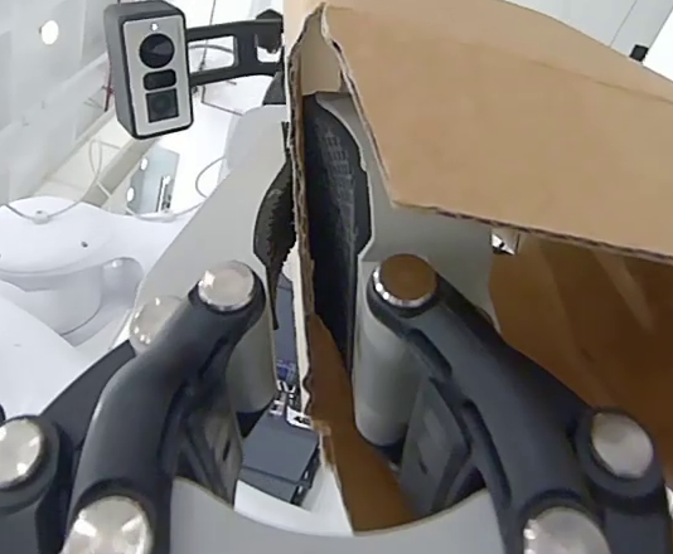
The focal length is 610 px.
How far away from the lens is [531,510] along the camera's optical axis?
0.067m

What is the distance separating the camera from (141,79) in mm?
295

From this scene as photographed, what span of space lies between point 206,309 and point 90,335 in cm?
55.2

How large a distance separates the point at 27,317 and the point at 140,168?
6825 millimetres

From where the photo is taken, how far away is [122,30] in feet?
0.909

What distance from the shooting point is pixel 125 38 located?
0.280 meters

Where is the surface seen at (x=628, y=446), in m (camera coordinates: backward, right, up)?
(-0.071, 0.032, -0.019)

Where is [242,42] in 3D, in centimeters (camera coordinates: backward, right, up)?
(-33.3, -5.8, 13.3)

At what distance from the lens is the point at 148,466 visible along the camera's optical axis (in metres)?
0.068

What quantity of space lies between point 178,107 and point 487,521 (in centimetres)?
28.7

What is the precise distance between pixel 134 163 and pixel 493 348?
289.10 inches

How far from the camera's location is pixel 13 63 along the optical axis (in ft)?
18.146

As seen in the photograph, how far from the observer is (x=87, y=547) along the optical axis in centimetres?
6.2

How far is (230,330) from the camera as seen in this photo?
8.3 centimetres

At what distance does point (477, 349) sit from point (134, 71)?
267 millimetres

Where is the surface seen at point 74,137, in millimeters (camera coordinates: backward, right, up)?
(-6638, -2988, 1513)

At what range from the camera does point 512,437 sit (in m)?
0.071
